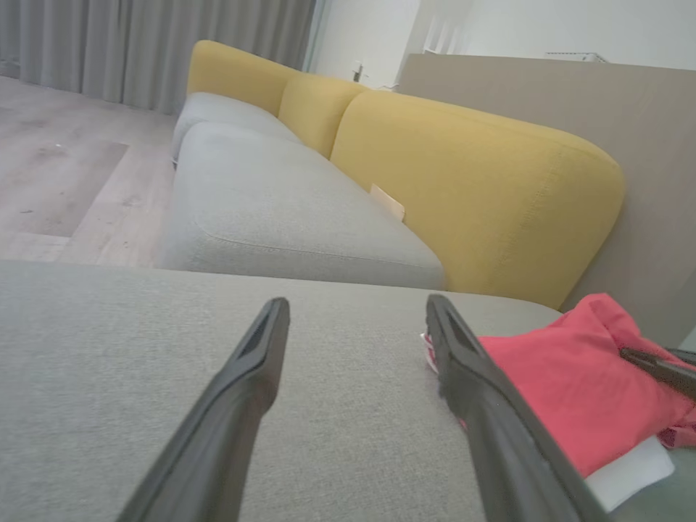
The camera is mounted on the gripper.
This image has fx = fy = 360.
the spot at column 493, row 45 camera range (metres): 1.62
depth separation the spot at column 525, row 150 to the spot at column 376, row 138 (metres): 0.55
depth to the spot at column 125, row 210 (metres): 1.30
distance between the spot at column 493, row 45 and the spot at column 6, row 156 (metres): 2.13
